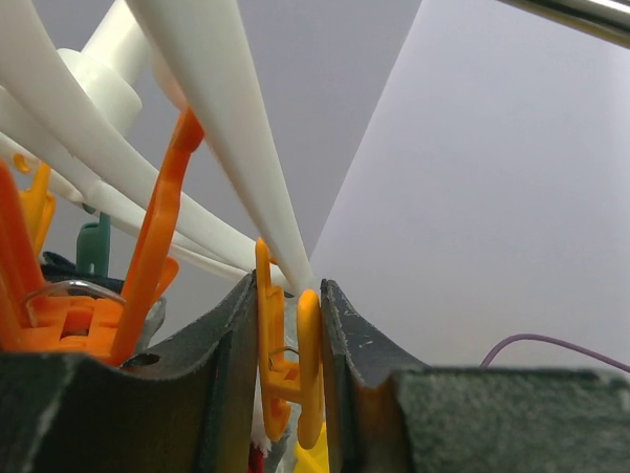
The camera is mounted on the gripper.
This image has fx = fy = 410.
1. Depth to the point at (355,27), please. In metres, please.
0.717 metres.
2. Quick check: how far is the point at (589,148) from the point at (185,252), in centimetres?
72.9 centimetres.
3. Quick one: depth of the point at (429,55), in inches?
31.5 inches.
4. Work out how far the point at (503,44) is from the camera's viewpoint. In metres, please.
0.724 metres.
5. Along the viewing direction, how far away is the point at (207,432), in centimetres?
7.1 centimetres.
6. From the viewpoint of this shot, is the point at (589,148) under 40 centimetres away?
No.
